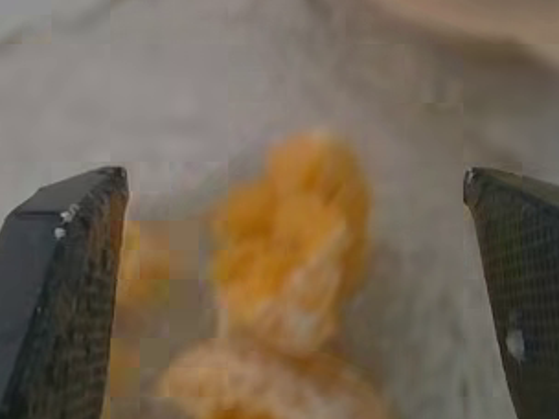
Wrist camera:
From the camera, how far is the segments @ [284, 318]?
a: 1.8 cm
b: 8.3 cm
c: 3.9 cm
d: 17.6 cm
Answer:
d
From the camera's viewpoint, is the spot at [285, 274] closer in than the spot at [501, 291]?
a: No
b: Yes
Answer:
a
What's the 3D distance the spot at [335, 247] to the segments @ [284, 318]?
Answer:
2.1 cm
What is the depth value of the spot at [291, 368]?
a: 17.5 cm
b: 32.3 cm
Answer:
a
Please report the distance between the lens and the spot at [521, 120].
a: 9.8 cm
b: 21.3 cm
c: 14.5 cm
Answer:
b
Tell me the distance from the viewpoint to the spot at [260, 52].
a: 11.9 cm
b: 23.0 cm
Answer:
b
